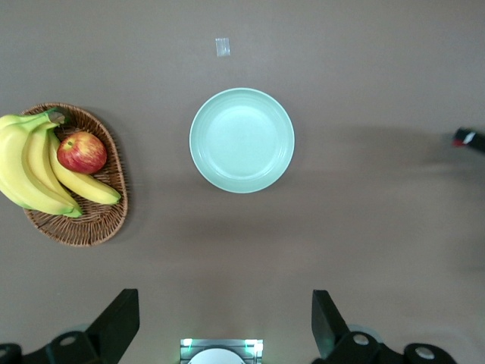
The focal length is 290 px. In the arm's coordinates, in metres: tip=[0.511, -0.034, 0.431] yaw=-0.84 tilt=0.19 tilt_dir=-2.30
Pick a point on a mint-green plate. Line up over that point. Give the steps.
Mint-green plate: at (241, 139)
Spot straight below the gripper: (234, 157)
Offset right in the image ≈ 0.014 m
Offset up in the image ≈ 0.033 m
Image right, in the arm's axes = (cos(yaw), sin(yaw)) = (cos(-0.84), sin(-0.84)) = (0.667, -0.745)
Image up, in the arm's axes = (-sin(yaw), cos(yaw)) = (0.745, 0.667)
Move = offset right × image right + offset up × image up = 0.014 × (0.667, -0.745) + 0.033 × (0.745, 0.667) = (0.034, 0.012) m
New position = tip + move = (0.511, -0.034) + (0.034, 0.012) = (0.545, -0.022) m
Distance to move = √(0.034² + 0.012²) = 0.036 m
Already lined up (within 0.02 m)? 0.036 ≥ 0.02, so no
